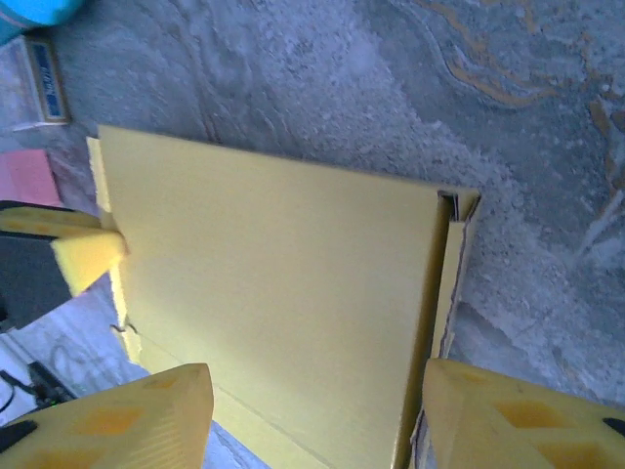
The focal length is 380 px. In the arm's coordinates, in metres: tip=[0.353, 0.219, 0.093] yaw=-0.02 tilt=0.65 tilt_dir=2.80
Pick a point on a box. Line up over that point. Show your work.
Box: at (283, 293)
Spot straight below the gripper: (397, 309)
Gap right in the image: about -0.052 m
Gap up in the image: about -0.007 m (measured in the arm's xy plane; from this camera angle, the point appears above the landing spot)
Image right, in the arm's axes = (cos(yaw), sin(yaw)) = (cos(-0.02), sin(-0.02)) = (1.000, -0.020)
Image up, in the arm's axes = (-sin(yaw), cos(yaw)) = (0.020, 1.000)
Move = gap right * image right + gap up * image up = -0.052 * (1.000, -0.020) + (-0.007) * (0.020, 1.000) = (-0.052, -0.006) m
Target = tip + move = (0.353, 0.219) + (-0.052, -0.006) = (0.301, 0.213) m
Distance to move = sqrt((-0.052)^2 + (-0.006)^2) = 0.052 m
Lined up before the move (within 0.02 m)? 0.052 >= 0.02, so no
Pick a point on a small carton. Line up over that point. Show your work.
Small carton: at (44, 78)
Spot straight below the gripper: (397, 309)
Gap right in the image: about -0.280 m
Gap up in the image: about 0.102 m
Image right, in the arm's axes = (cos(yaw), sin(yaw)) = (cos(-0.02), sin(-0.02)) = (1.000, -0.020)
Image up, in the arm's axes = (-sin(yaw), cos(yaw)) = (0.020, 1.000)
Move = gap right * image right + gap up * image up = -0.280 * (1.000, -0.020) + 0.102 * (0.020, 1.000) = (-0.278, 0.108) m
Target = tip + move = (0.353, 0.219) + (-0.278, 0.108) = (0.075, 0.327) m
Distance to move = sqrt((-0.278)^2 + 0.108^2) = 0.298 m
Lined up before the move (within 0.02 m)? 0.298 >= 0.02, so no
